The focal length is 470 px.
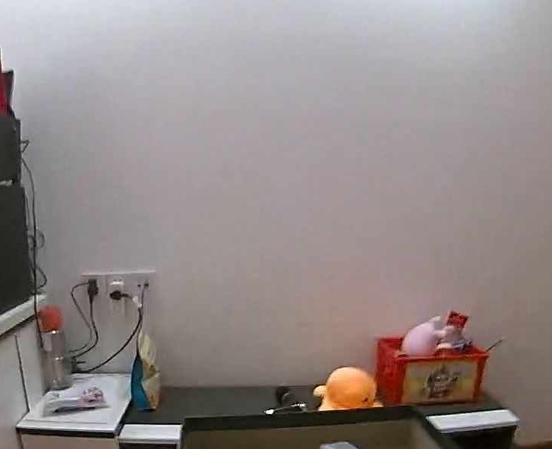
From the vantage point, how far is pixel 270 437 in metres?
0.483

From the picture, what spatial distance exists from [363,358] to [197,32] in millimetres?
1217

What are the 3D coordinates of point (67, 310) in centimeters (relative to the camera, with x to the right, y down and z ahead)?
(-68.1, 26.1, 141.2)

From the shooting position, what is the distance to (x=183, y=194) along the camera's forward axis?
1453 mm

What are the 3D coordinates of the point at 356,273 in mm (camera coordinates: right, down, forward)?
(263, 153, 1516)

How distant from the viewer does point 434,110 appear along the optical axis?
60.25 inches

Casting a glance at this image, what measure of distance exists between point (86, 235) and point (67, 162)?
0.812 feet

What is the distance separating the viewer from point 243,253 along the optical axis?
1.476 meters

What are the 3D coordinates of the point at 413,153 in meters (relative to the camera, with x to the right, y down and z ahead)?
(0.459, -0.253, 1.526)

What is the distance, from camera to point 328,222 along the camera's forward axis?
1502mm

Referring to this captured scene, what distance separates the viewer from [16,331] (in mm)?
1143

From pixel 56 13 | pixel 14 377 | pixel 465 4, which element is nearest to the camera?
pixel 14 377

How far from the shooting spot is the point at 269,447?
18.86 inches

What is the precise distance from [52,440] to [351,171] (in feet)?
3.947

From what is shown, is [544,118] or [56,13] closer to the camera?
[56,13]

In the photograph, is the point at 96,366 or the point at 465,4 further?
the point at 465,4

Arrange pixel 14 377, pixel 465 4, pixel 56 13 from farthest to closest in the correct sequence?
1. pixel 465 4
2. pixel 56 13
3. pixel 14 377

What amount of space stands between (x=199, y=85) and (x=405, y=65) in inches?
27.08

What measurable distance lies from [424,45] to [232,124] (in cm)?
73.7

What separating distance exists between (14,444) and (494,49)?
2.046 meters

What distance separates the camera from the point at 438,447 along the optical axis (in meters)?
0.440

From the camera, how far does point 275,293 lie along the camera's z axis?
4.887 ft
